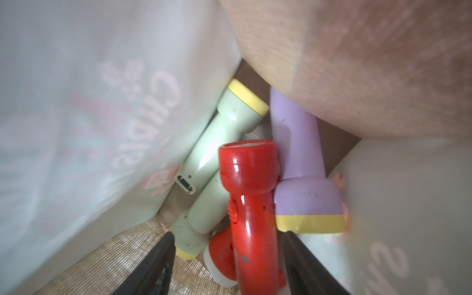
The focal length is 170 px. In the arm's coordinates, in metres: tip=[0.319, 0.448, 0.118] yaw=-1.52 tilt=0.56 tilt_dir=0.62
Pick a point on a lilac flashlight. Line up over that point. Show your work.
Lilac flashlight: at (301, 158)
Spot straight below the gripper: (240, 225)
Gap right in the picture ≈ 0.040 m
Gap up in the picture ≈ 0.043 m
Picture right, in the arm's axes = (cos(yaw), sin(yaw)) = (cos(-1.52), sin(-1.52)) = (0.051, -0.999)
Picture up, in the arm's axes = (-sin(yaw), cos(yaw)) = (0.999, 0.051)
Move = gap right * picture right + gap up * picture up = 0.040 * (0.051, -0.999) + 0.043 * (0.999, 0.051) = (0.045, -0.038) m
Target = tip + move = (0.319, 0.448) + (0.045, -0.038) = (0.364, 0.410) m
Distance to move = sqrt(0.045^2 + (-0.038)^2) = 0.059 m
Lined up already (within 0.02 m)? 0.059 >= 0.02, so no
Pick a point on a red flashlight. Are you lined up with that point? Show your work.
Red flashlight: at (247, 184)
Spot straight below the gripper: (240, 225)
Gap right in the picture ≈ 0.005 m
Gap up in the picture ≈ 0.029 m
Picture right, in the arm's axes = (cos(yaw), sin(yaw)) = (cos(-1.52), sin(-1.52)) = (0.051, -0.999)
Picture up, in the arm's axes = (-sin(yaw), cos(yaw)) = (0.999, 0.051)
Move = gap right * picture right + gap up * picture up = 0.005 * (0.051, -0.999) + 0.029 * (0.999, 0.051) = (0.029, -0.004) m
Target = tip + move = (0.319, 0.448) + (0.029, -0.004) = (0.348, 0.444) m
Distance to move = sqrt(0.029^2 + (-0.004)^2) = 0.029 m
Lined up (within 0.02 m)? 0.029 >= 0.02, so no
